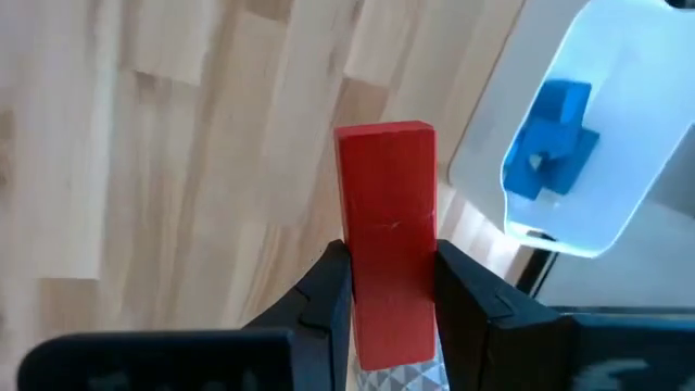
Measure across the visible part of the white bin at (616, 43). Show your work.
Real span ≈ 15.7 cm
Edge pixels: (493, 74), (669, 156)
Span in the image = √((669 − 493)² + (156 − 74)²) = 194 px
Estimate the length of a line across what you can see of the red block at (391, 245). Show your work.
Real span ≈ 2.3 cm
Edge pixels: (350, 248), (435, 242)
Span in the image = √((435 − 350)² + (248 − 242)²) = 85 px
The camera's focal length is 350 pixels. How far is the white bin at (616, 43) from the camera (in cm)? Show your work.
Distance from the camera = focal length × real span / span in the image = 350 × 15.7 / 194 = 28.3 cm
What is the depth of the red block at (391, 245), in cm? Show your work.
Distance from the camera = focal length × real span / span in the image = 350 × 2.3 / 85 = 9.5 cm
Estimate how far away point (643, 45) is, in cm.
30.0
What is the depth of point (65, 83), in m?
0.192
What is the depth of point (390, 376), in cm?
32.0
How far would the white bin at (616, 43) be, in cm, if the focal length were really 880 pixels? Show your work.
Distance from the camera = focal length × real span / span in the image = 880 × 15.7 / 194 = 71.2 cm
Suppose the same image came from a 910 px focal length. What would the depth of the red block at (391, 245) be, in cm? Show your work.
Distance from the camera = focal length × real span / span in the image = 910 × 2.3 / 85 = 24.6 cm
